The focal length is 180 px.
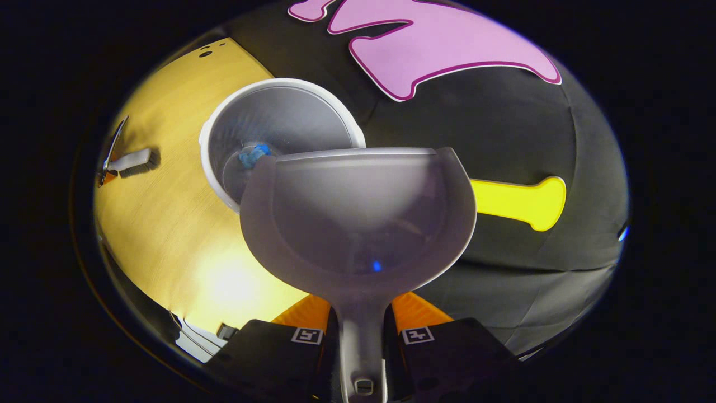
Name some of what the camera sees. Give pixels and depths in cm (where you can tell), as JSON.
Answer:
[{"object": "broom", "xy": [130, 160]}, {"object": "garbage bin", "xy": [279, 129], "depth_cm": 26.7}, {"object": "yellow desktop", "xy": [168, 224]}, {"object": "dustpan", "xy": [358, 224], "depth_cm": 16.8}]

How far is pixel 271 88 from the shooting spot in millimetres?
178

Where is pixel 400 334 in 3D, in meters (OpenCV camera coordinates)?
(0.021, 0.074, 0.066)

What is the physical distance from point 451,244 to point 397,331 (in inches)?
3.74

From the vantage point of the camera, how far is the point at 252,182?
0.15m

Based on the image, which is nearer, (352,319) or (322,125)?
(352,319)

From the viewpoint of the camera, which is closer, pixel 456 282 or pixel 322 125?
pixel 322 125

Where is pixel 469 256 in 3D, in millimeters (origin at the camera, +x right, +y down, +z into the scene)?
(335, 172, 450)

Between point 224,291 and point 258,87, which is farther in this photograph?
point 224,291

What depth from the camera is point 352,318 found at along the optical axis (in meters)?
0.09

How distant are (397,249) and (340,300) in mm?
76

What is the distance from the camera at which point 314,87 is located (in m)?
0.21

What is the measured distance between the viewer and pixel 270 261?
0.12 metres

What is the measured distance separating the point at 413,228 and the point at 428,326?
0.11m

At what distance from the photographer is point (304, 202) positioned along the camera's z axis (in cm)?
16.9

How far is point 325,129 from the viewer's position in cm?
27.5

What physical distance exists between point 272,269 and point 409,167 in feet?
0.53

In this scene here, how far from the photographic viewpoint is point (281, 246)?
147 millimetres
